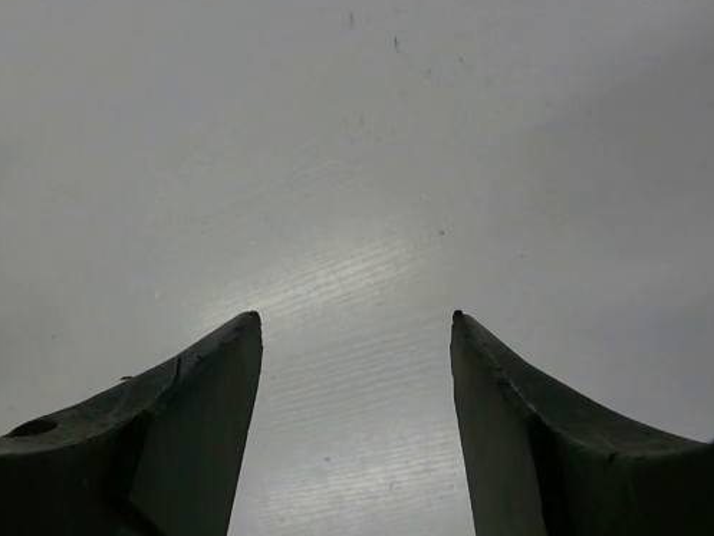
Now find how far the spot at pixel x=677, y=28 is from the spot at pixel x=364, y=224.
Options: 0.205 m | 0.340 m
0.205 m

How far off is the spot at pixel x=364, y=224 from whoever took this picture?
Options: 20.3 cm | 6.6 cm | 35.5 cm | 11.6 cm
35.5 cm

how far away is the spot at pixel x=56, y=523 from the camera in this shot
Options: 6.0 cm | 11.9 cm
6.0 cm

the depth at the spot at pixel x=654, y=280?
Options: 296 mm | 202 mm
296 mm

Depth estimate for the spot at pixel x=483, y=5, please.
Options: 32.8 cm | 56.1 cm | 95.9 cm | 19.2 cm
32.8 cm

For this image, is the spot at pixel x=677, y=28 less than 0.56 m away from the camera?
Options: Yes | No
Yes

